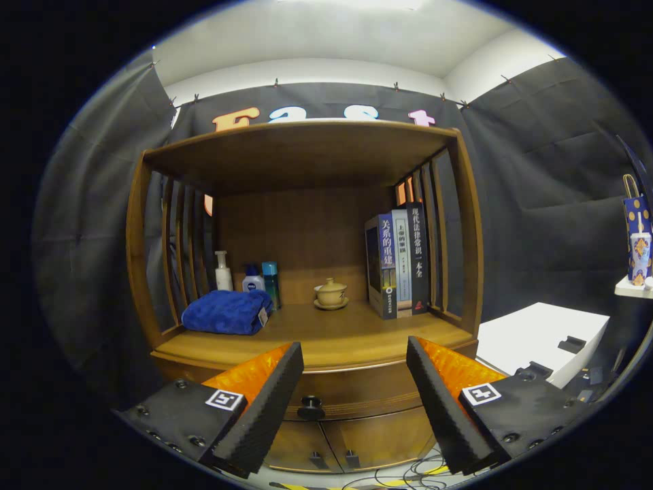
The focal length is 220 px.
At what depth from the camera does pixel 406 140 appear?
32.8 centimetres

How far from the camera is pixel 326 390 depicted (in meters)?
0.261

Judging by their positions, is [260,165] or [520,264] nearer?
[260,165]

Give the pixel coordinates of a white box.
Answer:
[541, 336]

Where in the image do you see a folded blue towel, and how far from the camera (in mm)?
(226,312), 397 mm

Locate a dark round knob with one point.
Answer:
(310, 408)

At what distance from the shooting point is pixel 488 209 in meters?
0.967

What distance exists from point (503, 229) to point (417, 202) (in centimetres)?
88.3

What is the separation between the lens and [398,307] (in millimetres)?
433

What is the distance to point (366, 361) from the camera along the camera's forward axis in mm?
271

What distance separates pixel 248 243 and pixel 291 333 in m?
0.346

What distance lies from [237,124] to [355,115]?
0.601 m

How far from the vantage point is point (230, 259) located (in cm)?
62.9

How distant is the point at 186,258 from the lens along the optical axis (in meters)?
0.444

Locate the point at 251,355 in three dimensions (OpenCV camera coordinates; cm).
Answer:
(-12.8, 20.0, 30.3)

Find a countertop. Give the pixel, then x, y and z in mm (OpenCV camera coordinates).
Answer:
[348, 336], at (36, 187, 366)

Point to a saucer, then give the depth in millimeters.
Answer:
(331,307), 540 millimeters

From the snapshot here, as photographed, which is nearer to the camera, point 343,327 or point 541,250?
point 343,327

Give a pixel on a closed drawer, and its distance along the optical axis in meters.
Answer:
[354, 394], 0.263 meters

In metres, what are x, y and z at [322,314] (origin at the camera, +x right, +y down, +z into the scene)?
(-0.014, 0.191, 0.517)

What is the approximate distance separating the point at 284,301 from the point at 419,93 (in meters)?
1.534

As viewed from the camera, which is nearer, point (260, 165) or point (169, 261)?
point (169, 261)

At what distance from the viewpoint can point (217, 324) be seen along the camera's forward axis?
0.373 m
